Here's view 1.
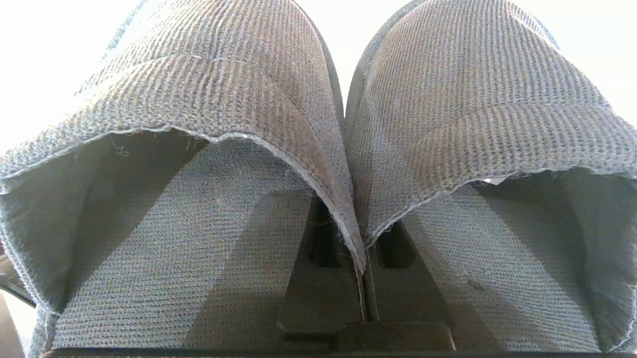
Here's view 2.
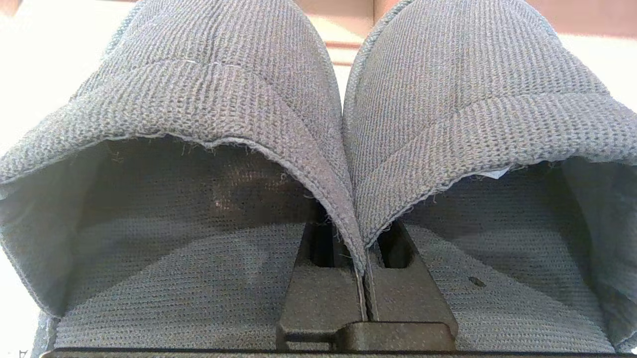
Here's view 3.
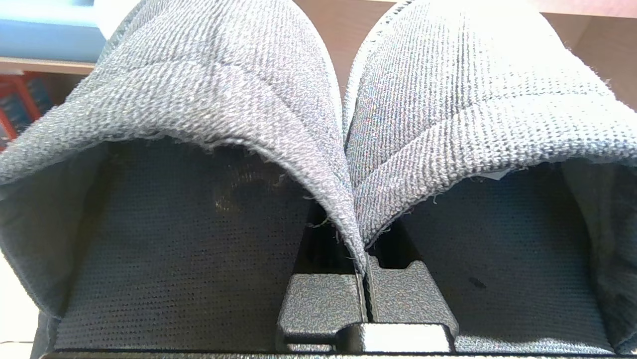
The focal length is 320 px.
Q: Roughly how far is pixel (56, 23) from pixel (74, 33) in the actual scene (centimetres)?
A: 3.7 cm
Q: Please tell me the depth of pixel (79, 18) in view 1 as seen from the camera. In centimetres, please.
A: 37.2 cm
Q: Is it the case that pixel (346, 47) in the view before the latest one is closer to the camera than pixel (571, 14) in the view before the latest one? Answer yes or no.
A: yes
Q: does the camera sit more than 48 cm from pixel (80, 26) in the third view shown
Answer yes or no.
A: yes
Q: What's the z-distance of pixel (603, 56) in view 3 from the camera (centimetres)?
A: 103.3 cm
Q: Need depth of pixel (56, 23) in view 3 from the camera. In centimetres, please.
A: 69.9 cm
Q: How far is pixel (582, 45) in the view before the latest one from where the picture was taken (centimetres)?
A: 78.8 cm
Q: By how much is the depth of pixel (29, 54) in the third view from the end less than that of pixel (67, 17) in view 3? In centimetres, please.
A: 31.1 cm
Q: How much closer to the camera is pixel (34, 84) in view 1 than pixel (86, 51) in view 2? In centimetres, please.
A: 34.6 cm
